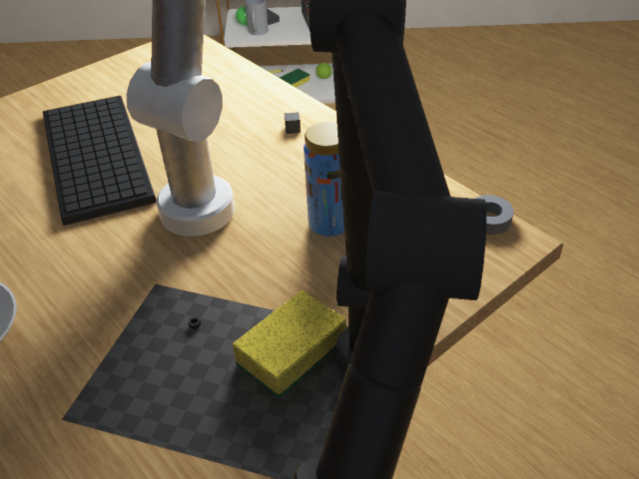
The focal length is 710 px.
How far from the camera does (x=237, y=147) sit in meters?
1.12

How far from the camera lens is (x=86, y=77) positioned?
130.4 cm

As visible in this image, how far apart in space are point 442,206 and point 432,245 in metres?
0.02

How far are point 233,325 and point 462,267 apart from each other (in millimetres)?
552

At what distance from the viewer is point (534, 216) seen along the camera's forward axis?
2114 mm

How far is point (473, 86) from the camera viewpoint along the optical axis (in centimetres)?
268.2

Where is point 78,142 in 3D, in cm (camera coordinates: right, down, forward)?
(-37.7, -15.3, 112.5)

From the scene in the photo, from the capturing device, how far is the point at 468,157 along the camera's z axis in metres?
2.35

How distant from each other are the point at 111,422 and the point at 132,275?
0.22 meters

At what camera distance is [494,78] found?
272.2 cm

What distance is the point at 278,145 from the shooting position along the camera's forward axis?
1.12 meters

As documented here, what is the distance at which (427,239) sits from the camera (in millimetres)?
334

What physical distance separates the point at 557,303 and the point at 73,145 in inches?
50.89

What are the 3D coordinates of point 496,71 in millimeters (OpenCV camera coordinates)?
(700, -665, 2761)

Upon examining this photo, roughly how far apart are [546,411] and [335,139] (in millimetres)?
1036

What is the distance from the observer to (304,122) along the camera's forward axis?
46.13 inches

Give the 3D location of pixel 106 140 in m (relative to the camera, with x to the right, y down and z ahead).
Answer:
(-0.333, -0.155, 1.121)
